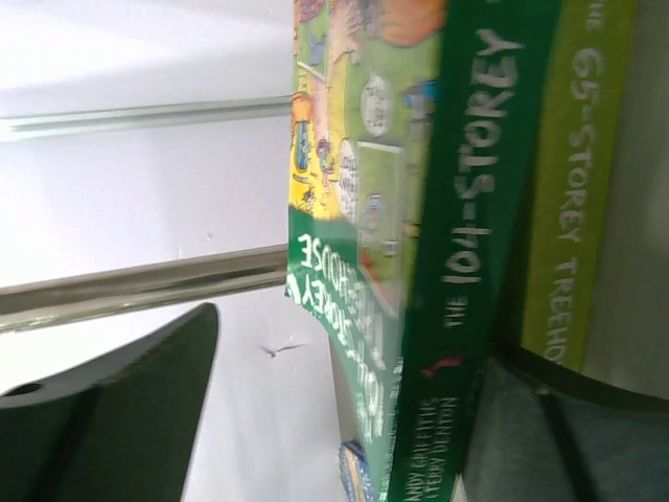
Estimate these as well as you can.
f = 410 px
The range from the camera to the point at (x=264, y=188) is 74 cm.
The range from the camera to the point at (x=206, y=261) is 23 cm.
For the point at (x=20, y=223) versus the point at (x=163, y=272), the deeper object is the point at (x=20, y=223).
Given the point at (x=277, y=413) and the point at (x=270, y=83), the farther one from the lens is the point at (x=277, y=413).
Relative to the camera, the point at (x=387, y=170) sits at a depth of 9 cm.
